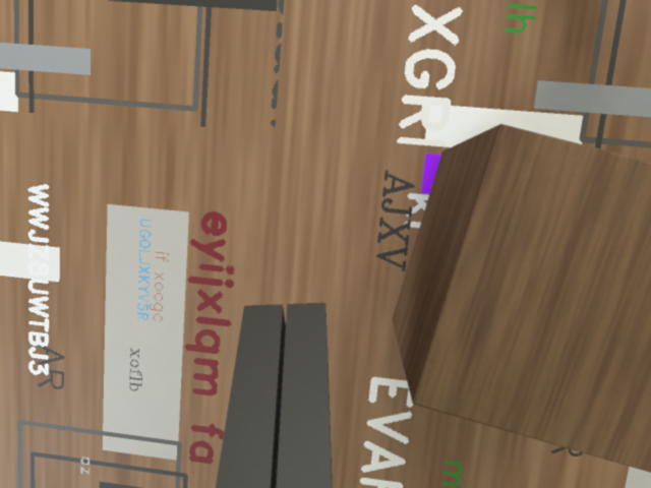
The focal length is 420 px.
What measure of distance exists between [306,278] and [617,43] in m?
0.117

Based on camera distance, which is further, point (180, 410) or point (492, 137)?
point (180, 410)

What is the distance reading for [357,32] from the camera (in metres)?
0.129

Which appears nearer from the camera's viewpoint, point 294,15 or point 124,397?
point 294,15

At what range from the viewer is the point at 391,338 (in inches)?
5.54

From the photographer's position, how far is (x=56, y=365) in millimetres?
152

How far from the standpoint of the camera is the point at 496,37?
0.414 ft

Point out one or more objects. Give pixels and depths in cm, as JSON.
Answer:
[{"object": "cube", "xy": [535, 294], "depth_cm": 7.9}]

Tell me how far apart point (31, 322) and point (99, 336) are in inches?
1.00

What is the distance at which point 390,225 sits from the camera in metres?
0.136

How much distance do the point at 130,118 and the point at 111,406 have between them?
10.1 centimetres

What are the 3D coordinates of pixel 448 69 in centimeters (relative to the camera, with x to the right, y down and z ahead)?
(3.7, -5.3, 12.9)

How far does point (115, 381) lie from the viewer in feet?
0.495

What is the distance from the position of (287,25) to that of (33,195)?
10.3cm

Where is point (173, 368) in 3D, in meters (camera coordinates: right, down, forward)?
(-0.053, 0.044, 0.148)

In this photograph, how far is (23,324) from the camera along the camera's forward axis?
15.1cm

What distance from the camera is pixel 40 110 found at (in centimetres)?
14.1

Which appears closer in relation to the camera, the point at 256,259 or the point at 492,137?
the point at 492,137
